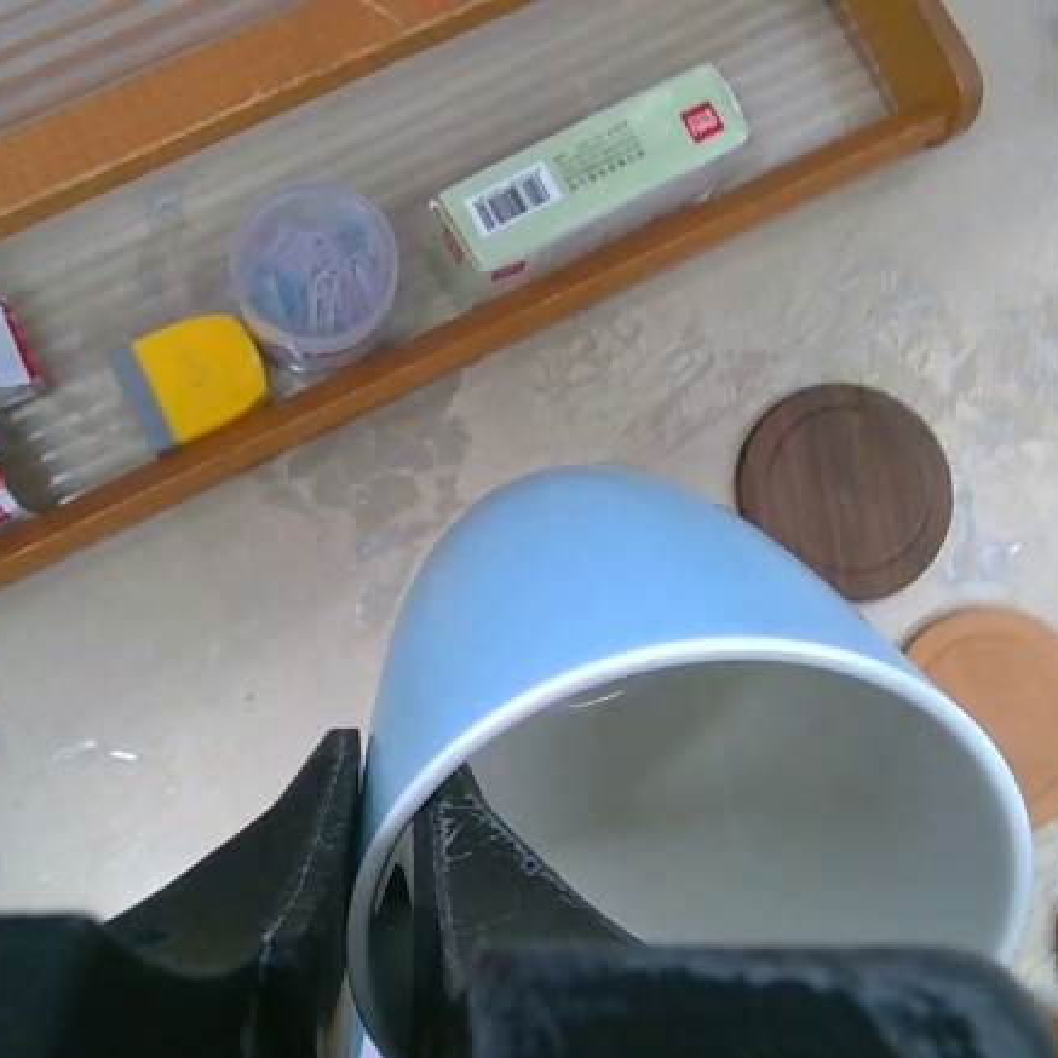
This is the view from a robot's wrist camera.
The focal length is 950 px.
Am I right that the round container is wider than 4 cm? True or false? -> True
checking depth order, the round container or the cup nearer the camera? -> cup
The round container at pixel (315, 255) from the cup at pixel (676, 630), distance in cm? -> 29.0
